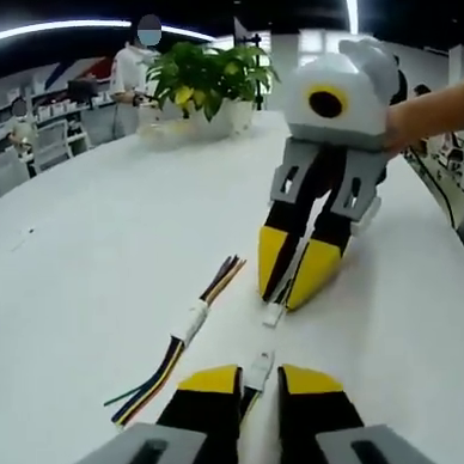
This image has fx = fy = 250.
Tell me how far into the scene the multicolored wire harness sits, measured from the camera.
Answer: Somewhere near 5.5 inches.
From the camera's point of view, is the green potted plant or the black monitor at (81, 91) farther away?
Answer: The black monitor, by depth.
